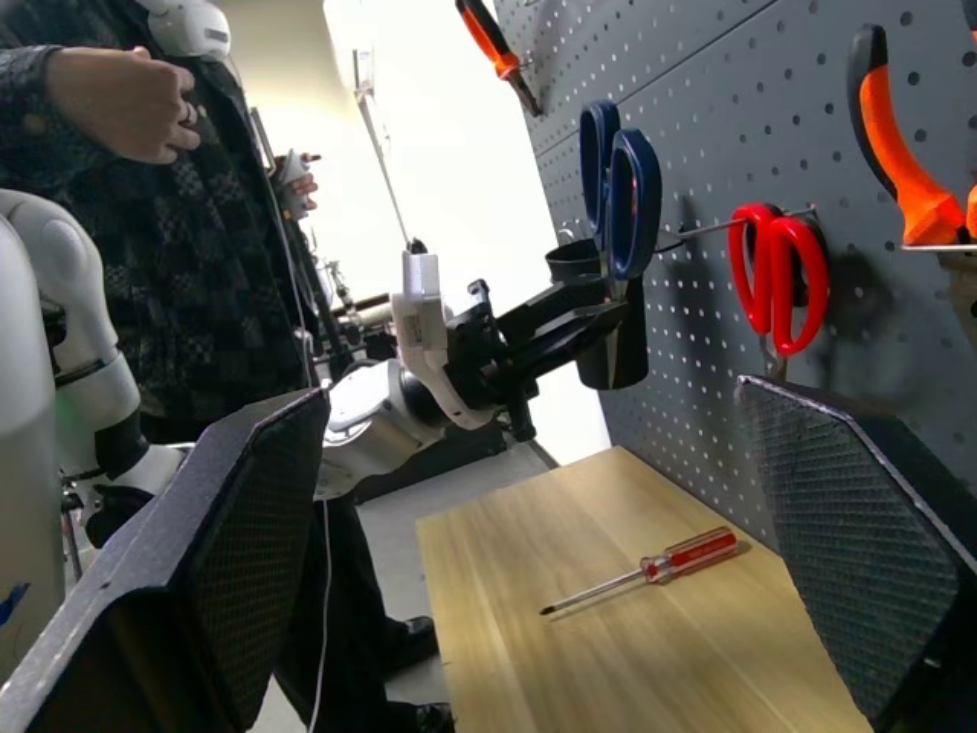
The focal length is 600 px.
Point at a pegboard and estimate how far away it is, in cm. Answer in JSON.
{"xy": [730, 84], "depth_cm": 35.6}
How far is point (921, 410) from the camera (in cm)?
29.9
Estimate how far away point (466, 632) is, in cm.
52.0
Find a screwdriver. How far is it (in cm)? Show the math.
Location: (713, 545)
Edge pixels: (546, 614), (735, 537)
Size in the image = √((735 − 546)² + (614 − 537)²) = 204 px
Real size ≈ 17.7 cm
Distance = focal length × real size ÷ size in the image = 600 × 17.7 ÷ 204 = 52.1 cm
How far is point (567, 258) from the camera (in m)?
0.492
